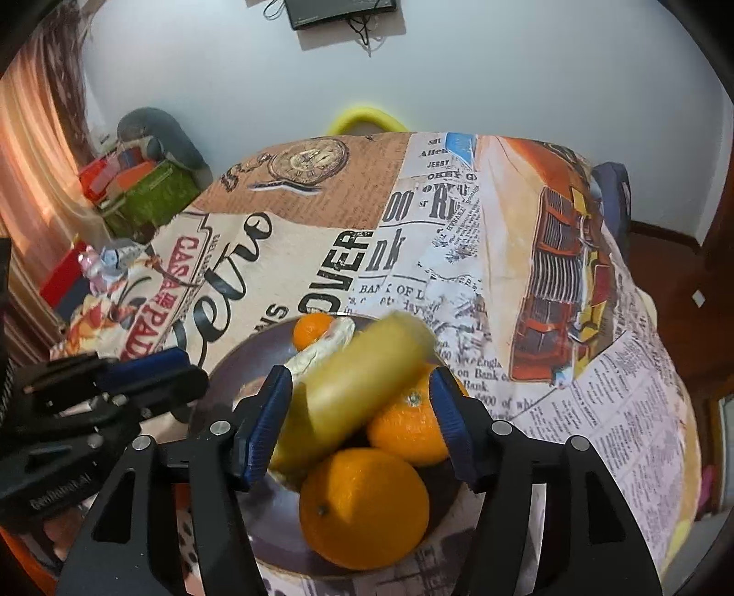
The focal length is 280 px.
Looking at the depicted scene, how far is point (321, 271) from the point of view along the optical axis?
0.293 metres

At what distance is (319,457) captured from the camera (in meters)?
0.123

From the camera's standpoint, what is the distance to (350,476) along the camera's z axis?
108 mm

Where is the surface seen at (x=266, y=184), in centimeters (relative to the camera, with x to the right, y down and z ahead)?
(-13.8, -17.9, 38.5)

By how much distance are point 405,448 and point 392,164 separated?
14.70 inches

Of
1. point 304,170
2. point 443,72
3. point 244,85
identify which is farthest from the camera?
point 244,85

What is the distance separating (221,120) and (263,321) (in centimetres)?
132.6

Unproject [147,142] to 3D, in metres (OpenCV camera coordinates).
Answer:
(-1.060, -0.811, 0.952)

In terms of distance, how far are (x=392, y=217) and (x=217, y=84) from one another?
4.208 ft

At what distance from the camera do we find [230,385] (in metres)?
0.199

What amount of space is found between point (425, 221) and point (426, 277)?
0.076m

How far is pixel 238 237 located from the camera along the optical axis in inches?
13.20

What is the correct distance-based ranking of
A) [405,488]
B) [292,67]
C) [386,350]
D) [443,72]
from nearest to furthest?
1. [405,488]
2. [386,350]
3. [443,72]
4. [292,67]

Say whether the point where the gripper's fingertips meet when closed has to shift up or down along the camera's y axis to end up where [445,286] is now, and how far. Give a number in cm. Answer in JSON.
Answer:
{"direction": "up", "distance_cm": 5.1}

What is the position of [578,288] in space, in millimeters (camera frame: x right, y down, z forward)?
(205, -15, 206)

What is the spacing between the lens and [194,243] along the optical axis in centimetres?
36.2

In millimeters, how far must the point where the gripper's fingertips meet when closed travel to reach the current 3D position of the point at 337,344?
36

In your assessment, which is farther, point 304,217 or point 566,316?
point 304,217

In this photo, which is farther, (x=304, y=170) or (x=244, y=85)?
(x=244, y=85)

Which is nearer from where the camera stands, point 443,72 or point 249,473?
point 249,473

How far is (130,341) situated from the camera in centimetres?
25.3

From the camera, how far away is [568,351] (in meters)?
0.174

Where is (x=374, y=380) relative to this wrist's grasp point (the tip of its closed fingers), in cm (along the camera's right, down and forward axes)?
(0.6, 0.1, 0.6)

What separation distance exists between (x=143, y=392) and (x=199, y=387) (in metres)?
0.030

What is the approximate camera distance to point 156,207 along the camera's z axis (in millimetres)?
1094

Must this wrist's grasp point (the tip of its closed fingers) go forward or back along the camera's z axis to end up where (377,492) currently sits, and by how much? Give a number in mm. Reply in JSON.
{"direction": "back", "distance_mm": 29}

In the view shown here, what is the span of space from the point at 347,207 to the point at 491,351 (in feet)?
0.814
